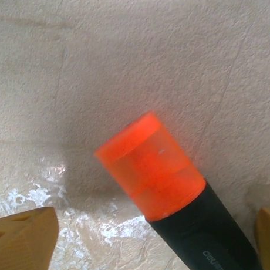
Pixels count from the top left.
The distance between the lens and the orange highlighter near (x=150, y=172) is 77 mm.
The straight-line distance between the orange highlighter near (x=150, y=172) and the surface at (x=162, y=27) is 48 mm.
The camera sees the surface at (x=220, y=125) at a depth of 79 mm.
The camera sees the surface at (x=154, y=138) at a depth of 77 mm.
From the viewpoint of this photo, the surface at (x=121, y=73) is 81 mm away.
